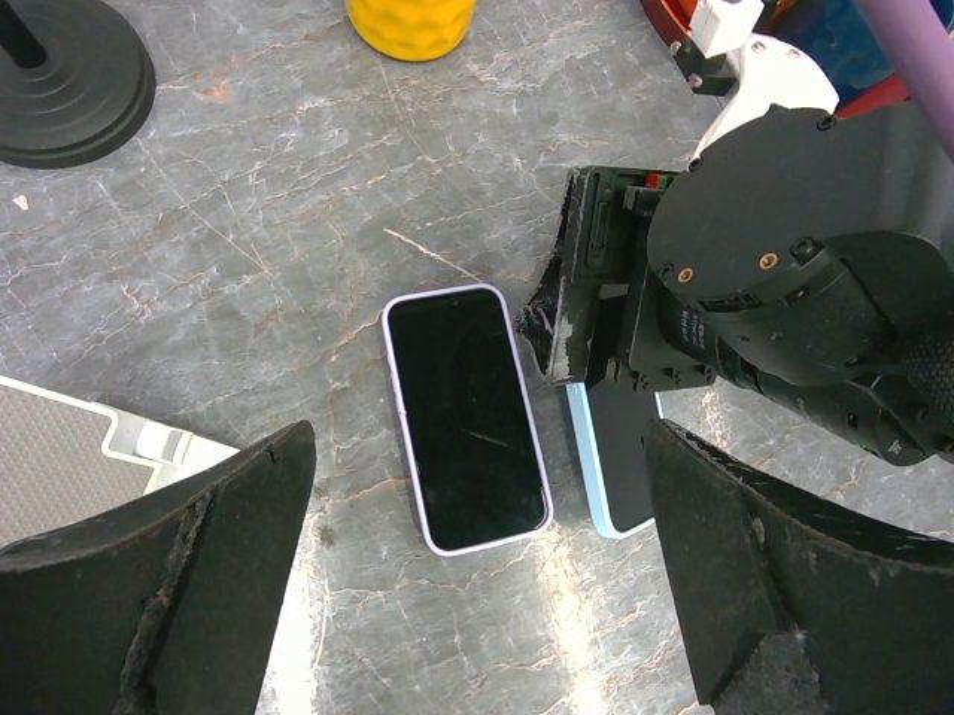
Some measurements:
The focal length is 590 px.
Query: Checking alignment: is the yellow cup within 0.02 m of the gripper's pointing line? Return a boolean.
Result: false
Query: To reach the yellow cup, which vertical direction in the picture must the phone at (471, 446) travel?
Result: up
